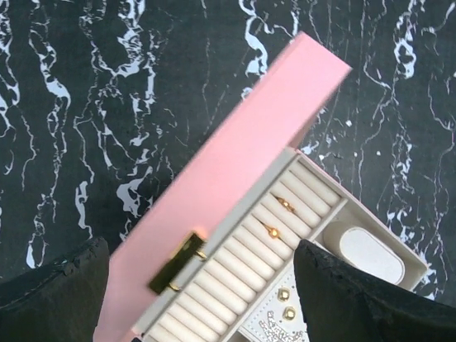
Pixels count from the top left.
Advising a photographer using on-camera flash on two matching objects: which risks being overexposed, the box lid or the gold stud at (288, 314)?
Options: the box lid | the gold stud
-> the box lid
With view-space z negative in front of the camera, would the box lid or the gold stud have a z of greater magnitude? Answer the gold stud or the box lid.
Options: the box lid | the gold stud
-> the gold stud
